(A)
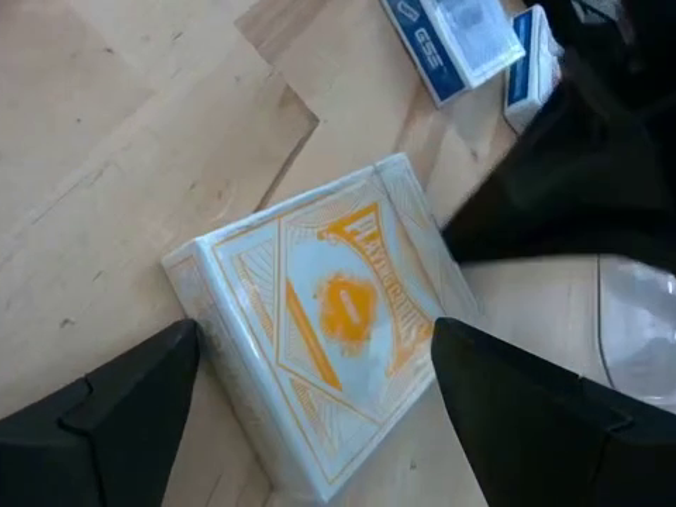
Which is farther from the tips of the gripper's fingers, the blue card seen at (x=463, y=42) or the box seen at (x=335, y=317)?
The blue card
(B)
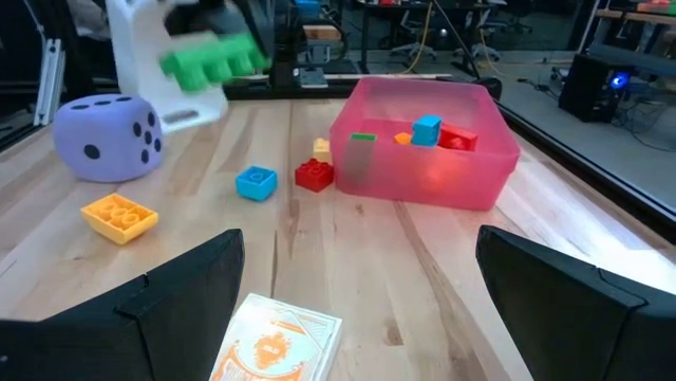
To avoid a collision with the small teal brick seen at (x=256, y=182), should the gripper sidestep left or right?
Right
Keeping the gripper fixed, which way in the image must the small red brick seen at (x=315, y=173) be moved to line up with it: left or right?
Right
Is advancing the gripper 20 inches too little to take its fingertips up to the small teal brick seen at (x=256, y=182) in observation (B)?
No
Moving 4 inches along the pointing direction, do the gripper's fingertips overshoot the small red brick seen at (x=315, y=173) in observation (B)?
No
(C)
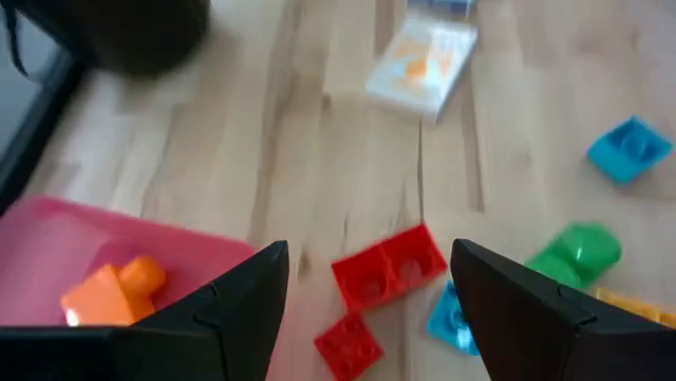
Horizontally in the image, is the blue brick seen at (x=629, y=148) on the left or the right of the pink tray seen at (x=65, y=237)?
Right
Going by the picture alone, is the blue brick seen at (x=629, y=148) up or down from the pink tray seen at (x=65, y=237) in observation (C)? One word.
Up
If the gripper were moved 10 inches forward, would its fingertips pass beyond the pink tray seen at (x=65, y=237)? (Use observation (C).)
Yes
